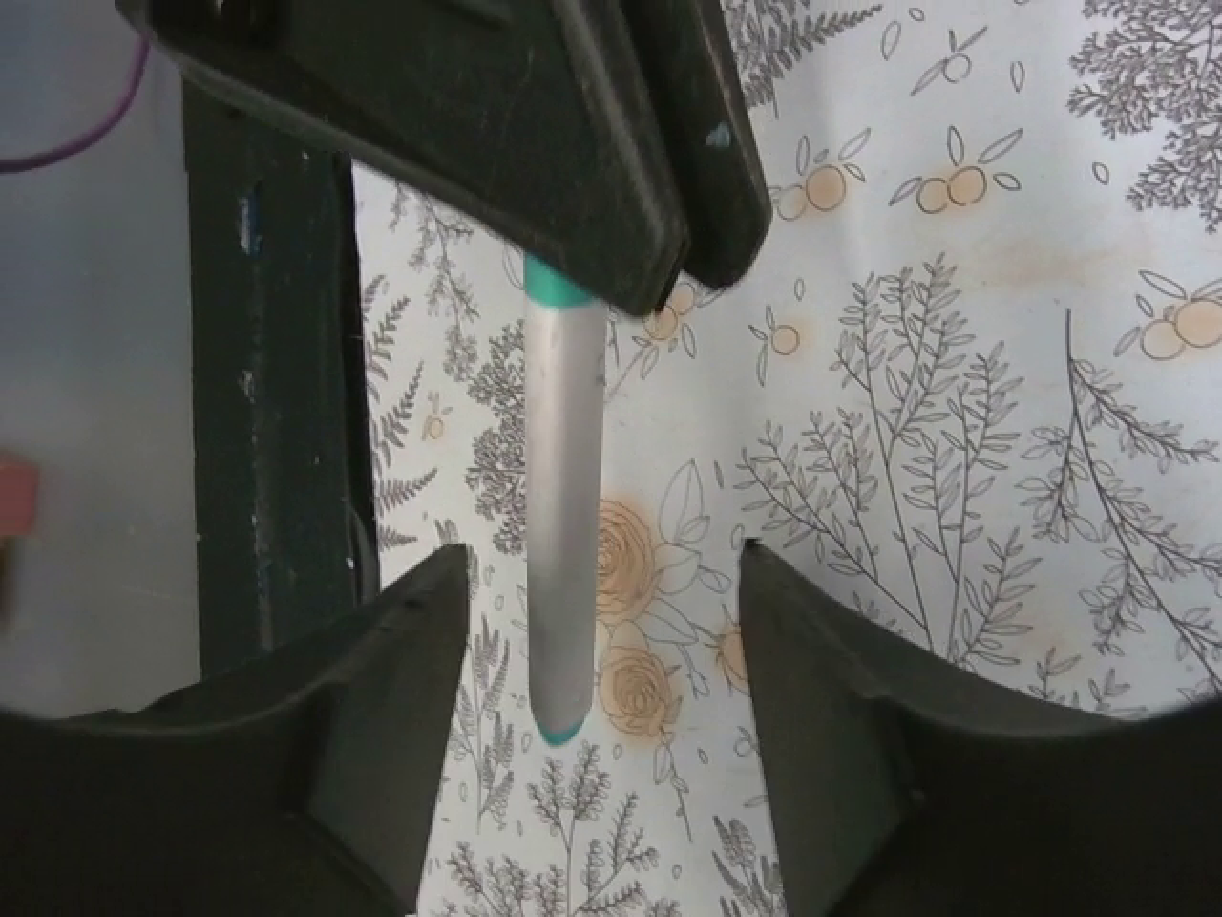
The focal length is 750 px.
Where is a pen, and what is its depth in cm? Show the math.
Location: (566, 319)
Edges: (527, 500), (598, 500)
Span in pixels = 598 − 527 = 71 px
Physical span ≈ 1.1 cm
Distance from the camera = focal length × physical span ÷ span in pixels = 750 × 1.1 ÷ 71 = 11.6 cm
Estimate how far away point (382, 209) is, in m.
0.31
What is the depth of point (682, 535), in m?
0.23
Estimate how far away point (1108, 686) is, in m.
0.16
